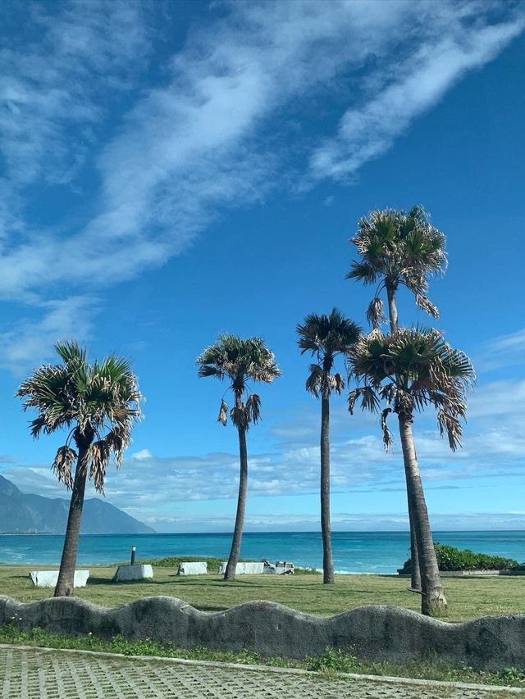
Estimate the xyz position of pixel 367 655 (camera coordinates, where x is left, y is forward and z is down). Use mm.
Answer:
(-1327, 8156, 3892)

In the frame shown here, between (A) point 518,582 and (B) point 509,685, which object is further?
(A) point 518,582

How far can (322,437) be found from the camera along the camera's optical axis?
26.0 m

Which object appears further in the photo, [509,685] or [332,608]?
[332,608]

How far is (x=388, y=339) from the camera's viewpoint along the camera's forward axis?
16.0 meters

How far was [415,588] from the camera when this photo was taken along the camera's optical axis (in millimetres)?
19703

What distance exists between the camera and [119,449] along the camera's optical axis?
16859 millimetres

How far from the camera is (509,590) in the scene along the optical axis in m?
20.2

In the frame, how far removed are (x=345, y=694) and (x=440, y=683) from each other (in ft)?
3.52

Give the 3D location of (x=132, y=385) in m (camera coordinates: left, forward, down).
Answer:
(3.47, 17.16, 0.96)

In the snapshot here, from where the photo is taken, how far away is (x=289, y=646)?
28.2ft

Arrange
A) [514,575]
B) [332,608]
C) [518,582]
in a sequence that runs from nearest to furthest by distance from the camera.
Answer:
[332,608]
[518,582]
[514,575]

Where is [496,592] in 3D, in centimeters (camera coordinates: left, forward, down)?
(-718, 1970, 744)

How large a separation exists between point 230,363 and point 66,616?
18678mm

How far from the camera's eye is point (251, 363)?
93.6 feet

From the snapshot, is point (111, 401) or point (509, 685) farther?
point (111, 401)

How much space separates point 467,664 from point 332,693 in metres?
1.79

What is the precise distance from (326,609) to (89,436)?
7.32 meters

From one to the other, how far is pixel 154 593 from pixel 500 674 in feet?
45.0

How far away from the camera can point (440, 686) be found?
7047mm

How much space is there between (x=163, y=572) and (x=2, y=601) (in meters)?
22.5

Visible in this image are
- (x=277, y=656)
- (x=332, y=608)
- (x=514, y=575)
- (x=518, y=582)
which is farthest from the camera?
(x=514, y=575)

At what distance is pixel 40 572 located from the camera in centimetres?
2202
